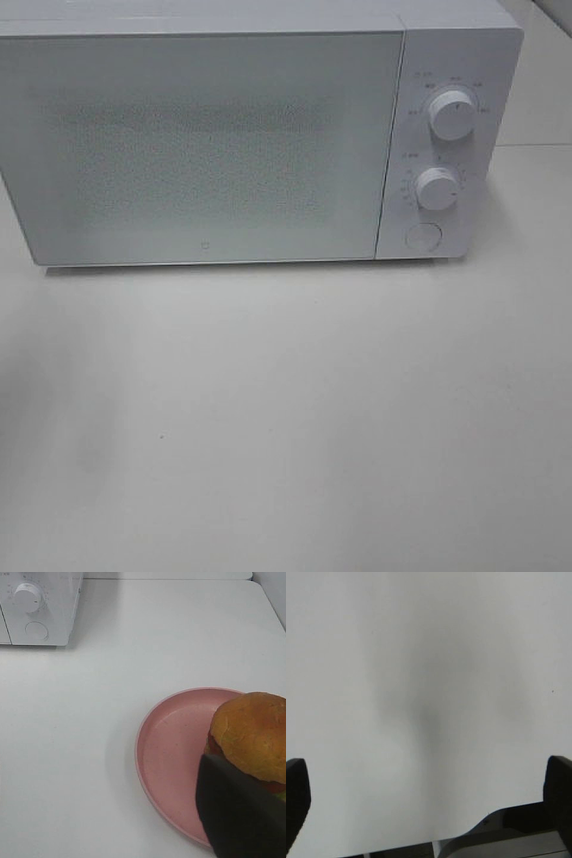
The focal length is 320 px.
Question: How far apart sideways are the gripper tips and the burger at x=264, y=735, and in what direction?
1. left 0.142 meters 2. right 0.142 meters
Answer: 2

Question: Determine whether the pink plate at x=172, y=753 is within 0.6 meters of the end-effector fingertips.
1. Yes 2. No
Answer: 1

Question: Report the distance the burger at x=264, y=735 lies ahead of the fingertips along the gripper's heading.
1. 0.143 meters 2. 0.281 meters
Answer: 1

